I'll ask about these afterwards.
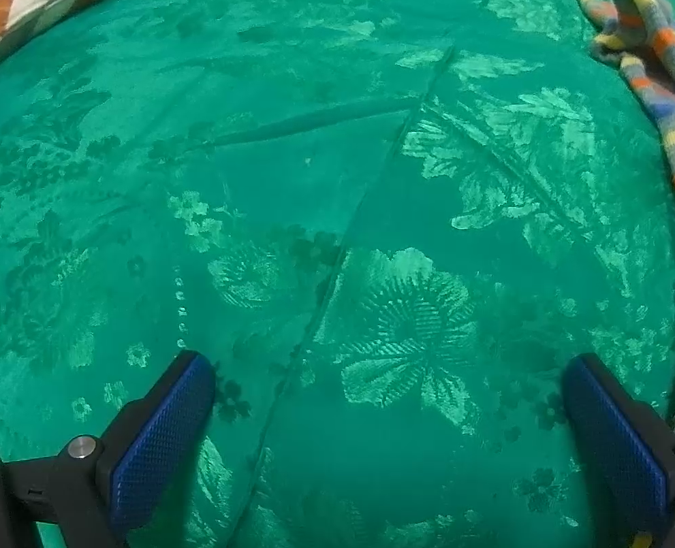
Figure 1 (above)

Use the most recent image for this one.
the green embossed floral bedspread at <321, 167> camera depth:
143 mm
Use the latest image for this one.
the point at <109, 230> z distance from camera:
134 mm
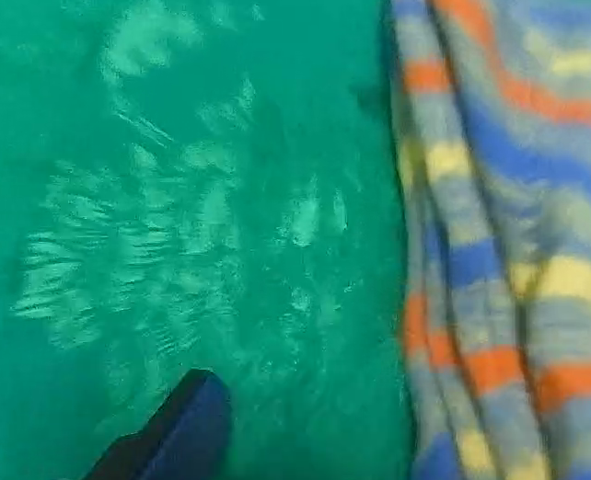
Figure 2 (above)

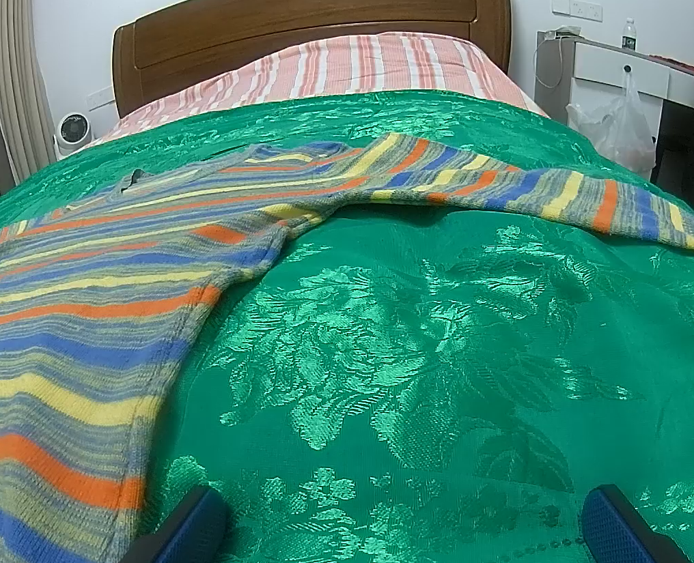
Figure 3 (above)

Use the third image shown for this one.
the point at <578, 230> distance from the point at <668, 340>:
88 mm
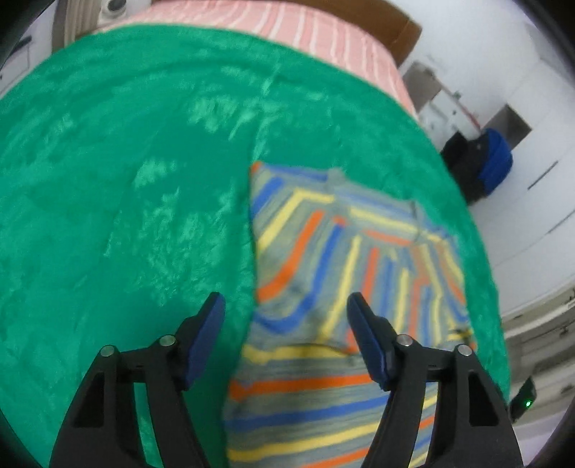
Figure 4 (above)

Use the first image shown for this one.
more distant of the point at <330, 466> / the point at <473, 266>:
the point at <473, 266>
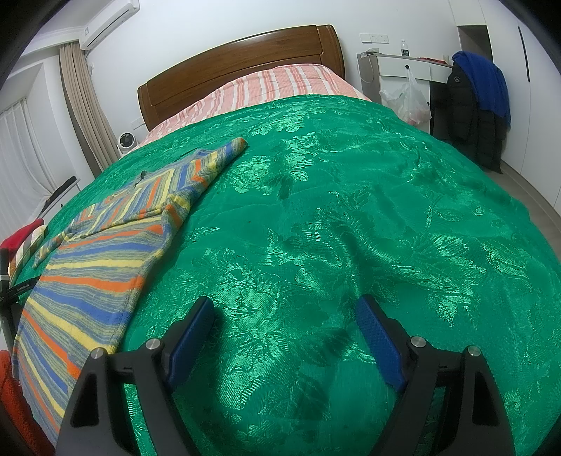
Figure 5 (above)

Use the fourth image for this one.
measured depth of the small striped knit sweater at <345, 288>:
190 mm
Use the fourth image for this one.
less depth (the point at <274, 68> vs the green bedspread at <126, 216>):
the green bedspread at <126, 216>
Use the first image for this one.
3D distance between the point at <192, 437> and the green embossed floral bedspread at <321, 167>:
96 mm
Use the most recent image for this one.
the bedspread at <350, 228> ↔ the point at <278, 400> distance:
110 mm
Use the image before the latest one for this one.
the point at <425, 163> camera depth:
449 mm
